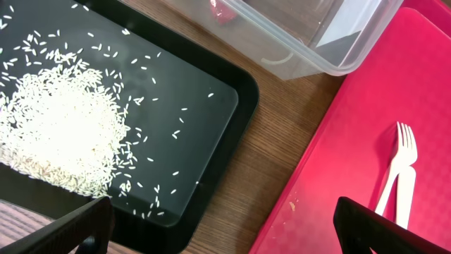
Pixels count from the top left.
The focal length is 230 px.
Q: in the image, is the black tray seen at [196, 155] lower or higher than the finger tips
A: Higher
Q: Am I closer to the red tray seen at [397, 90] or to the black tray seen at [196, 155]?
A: The black tray
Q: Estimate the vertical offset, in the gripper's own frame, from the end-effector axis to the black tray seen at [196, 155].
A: Down 0.061 m
